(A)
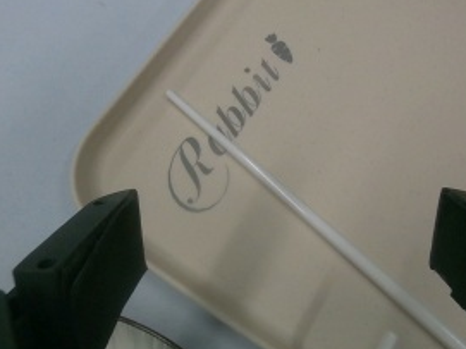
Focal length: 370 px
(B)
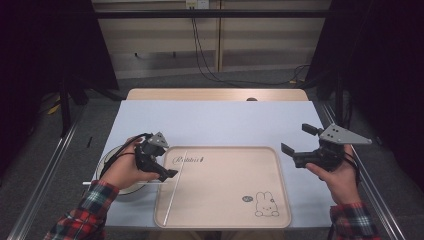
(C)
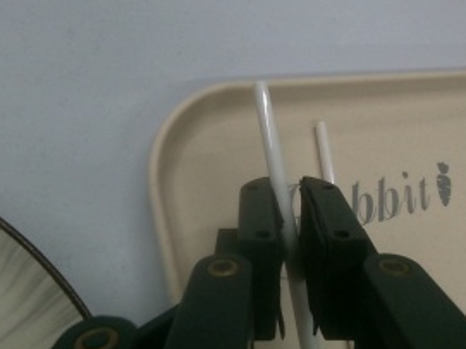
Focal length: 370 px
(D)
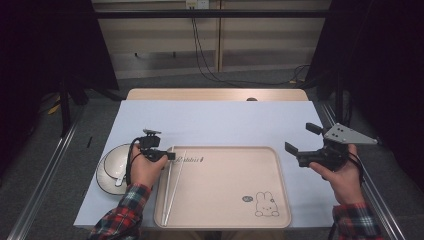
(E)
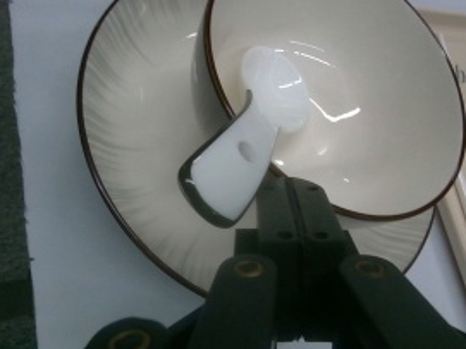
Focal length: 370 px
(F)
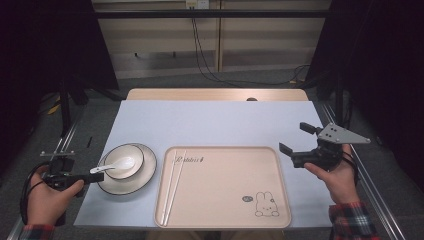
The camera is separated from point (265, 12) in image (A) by twenty centimetres.
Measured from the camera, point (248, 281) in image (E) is seven centimetres away.
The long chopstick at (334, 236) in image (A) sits sixteen centimetres from the camera.
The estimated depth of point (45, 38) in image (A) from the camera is twenty-one centimetres.
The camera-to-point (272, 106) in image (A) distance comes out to nineteen centimetres.
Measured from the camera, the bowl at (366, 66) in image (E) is eighteen centimetres away.
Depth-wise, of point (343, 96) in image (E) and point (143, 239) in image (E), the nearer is point (143, 239) in image (E).
